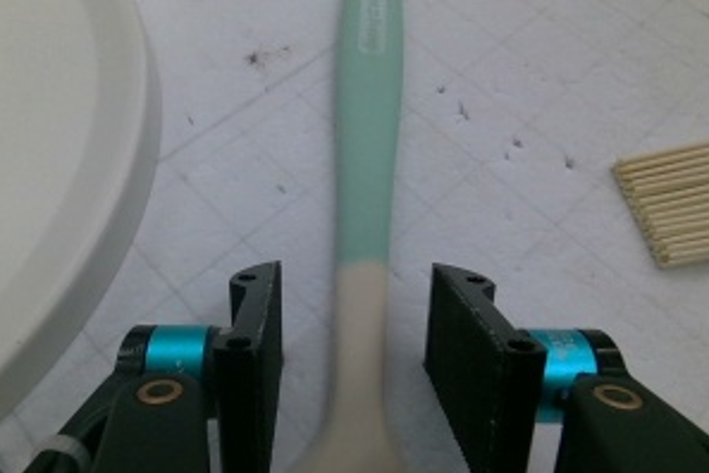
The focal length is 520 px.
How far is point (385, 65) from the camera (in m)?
0.136
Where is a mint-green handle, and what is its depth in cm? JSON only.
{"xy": [368, 65], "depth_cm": 13.6}
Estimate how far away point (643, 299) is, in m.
0.119
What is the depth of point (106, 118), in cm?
12.1
